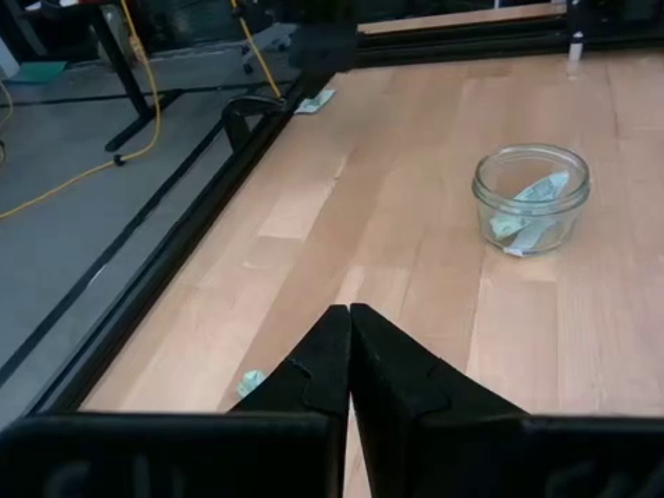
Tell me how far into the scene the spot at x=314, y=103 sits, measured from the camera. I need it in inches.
22.1 inches
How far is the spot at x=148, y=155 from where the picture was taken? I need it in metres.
2.564 metres
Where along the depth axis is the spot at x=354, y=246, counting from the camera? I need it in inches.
14.1 inches
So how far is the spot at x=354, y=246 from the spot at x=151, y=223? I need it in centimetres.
189.0 centimetres
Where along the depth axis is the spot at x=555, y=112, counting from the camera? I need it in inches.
17.6 inches
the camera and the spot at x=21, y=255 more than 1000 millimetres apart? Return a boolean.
true
